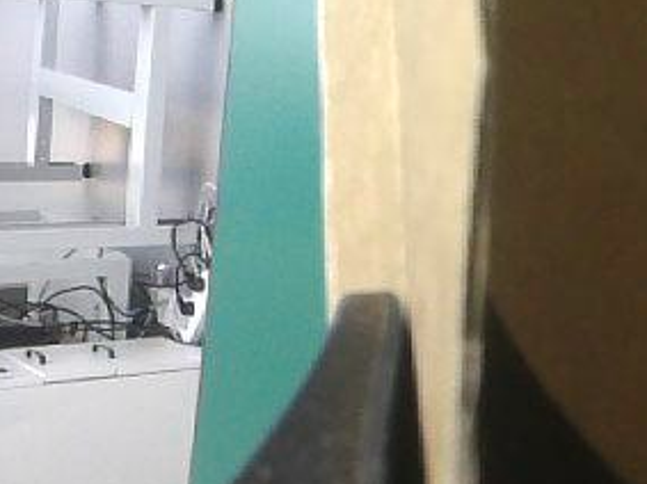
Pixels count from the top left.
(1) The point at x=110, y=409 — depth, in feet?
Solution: 7.4
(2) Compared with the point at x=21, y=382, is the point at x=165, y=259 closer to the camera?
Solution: no
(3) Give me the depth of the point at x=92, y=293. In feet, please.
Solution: 9.2
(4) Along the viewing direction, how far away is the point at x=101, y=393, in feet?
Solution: 7.4
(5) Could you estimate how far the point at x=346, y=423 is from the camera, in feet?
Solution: 0.3
